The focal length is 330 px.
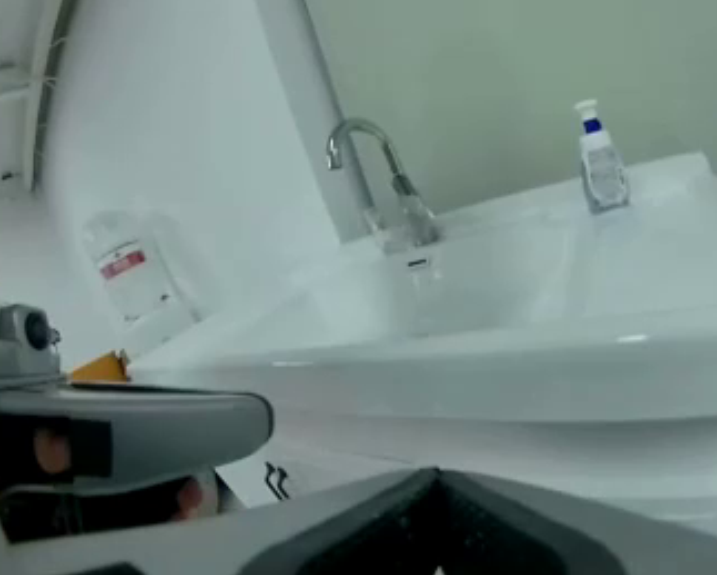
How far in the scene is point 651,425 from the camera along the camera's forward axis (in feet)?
0.460

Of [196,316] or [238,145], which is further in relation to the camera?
[196,316]

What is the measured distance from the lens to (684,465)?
0.132m

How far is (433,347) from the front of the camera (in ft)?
0.601

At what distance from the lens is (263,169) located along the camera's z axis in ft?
3.018

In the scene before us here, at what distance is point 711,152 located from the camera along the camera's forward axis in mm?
409

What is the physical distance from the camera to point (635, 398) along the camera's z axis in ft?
0.366

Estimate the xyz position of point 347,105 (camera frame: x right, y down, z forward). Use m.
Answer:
(-0.046, -0.484, 0.866)

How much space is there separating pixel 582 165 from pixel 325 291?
0.559 meters

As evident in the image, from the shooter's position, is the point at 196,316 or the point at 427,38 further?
the point at 196,316

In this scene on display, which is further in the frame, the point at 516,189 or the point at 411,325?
the point at 516,189

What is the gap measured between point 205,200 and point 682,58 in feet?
4.437

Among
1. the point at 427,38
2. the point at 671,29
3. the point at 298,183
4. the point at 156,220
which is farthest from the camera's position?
the point at 156,220

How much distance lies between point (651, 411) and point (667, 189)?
1.524 feet

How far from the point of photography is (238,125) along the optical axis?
914mm

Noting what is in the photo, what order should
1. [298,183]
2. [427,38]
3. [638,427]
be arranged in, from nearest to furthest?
[638,427] < [427,38] < [298,183]

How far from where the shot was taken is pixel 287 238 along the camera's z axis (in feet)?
3.170

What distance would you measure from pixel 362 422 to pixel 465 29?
79.6 cm

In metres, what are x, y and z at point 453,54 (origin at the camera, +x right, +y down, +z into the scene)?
(0.185, -0.529, 0.658)

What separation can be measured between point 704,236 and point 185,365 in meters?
0.571

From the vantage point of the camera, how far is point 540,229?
0.468m

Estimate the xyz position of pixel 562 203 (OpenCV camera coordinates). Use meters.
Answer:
(0.334, -0.150, 0.488)

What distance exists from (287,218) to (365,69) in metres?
0.434
